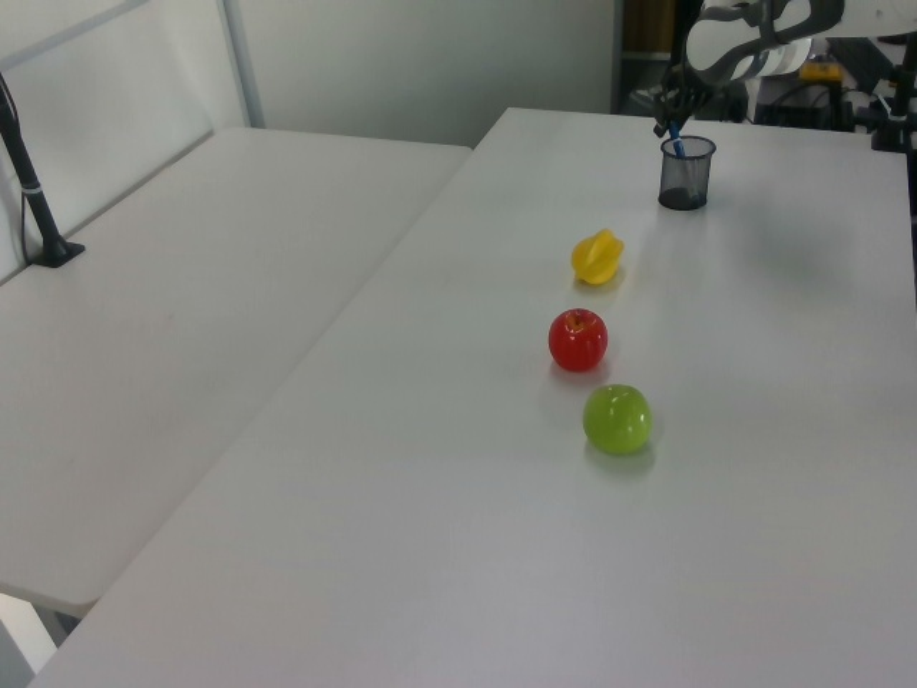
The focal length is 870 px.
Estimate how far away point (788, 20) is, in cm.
107.3
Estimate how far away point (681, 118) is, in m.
1.510
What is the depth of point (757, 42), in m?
1.120
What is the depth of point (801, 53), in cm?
121.5
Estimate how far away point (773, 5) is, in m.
1.089
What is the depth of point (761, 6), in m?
1.104
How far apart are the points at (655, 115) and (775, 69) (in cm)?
26.0
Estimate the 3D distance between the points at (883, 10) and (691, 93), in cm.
43.6
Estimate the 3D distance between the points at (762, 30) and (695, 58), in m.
0.113
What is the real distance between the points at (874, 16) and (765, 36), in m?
0.134
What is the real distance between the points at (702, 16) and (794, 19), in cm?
16.1
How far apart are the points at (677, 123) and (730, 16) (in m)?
0.377
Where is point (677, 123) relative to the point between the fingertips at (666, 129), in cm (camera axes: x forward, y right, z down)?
0.4, 1.8, -1.1
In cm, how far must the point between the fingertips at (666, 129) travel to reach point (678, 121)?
2.4
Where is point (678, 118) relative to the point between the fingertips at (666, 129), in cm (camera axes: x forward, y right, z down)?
-0.4, 1.9, -1.9
